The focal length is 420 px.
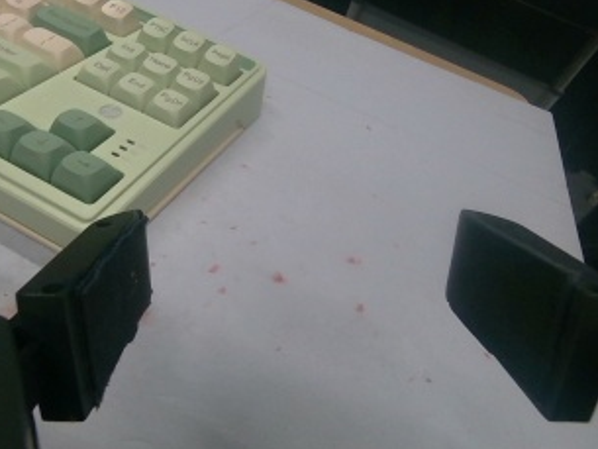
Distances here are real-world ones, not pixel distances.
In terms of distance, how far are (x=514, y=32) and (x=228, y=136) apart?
5.066ft

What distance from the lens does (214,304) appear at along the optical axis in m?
0.160

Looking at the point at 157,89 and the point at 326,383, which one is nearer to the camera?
the point at 326,383

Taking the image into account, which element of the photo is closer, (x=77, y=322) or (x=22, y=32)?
(x=77, y=322)

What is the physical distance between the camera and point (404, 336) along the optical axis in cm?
18.0

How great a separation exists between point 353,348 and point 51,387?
0.122 m

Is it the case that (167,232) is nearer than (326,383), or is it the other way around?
(326,383)

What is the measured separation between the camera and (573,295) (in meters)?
0.071

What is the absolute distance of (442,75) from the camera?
0.401 meters

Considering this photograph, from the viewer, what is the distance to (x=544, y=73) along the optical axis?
4.857 ft

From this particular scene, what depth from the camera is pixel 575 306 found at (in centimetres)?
7.1

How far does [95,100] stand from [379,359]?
16.3 cm

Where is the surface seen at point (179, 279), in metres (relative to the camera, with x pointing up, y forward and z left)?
(-0.021, 0.162, 0.047)

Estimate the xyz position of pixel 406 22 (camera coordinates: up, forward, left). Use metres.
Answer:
(0.722, 1.541, -0.381)

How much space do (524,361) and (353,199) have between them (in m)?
0.159

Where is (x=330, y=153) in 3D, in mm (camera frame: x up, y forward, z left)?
(42, 257, -18)

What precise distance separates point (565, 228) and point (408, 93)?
153 millimetres

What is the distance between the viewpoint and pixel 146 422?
0.407ft

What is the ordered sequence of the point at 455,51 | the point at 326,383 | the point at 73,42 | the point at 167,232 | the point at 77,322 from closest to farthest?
the point at 77,322 → the point at 326,383 → the point at 167,232 → the point at 73,42 → the point at 455,51

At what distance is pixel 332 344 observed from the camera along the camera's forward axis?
0.165 m

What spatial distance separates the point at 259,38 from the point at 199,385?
0.949 feet

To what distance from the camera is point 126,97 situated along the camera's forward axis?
0.184 metres

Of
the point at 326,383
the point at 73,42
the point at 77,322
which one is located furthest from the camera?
the point at 73,42
